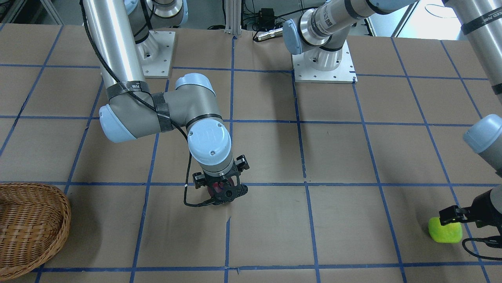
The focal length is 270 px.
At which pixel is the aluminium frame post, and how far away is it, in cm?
(233, 22), 114.5 cm
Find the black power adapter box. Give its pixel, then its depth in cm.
(264, 19), 223.9 cm
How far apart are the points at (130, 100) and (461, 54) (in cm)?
137.9
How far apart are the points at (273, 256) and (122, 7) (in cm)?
69.2
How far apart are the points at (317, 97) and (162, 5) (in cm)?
61.8
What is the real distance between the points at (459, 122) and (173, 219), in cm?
106.5
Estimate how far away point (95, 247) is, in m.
0.74
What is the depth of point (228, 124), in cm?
96.2
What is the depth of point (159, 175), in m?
0.86
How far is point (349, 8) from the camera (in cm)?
68.3
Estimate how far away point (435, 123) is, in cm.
100.5
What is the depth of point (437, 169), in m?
0.91
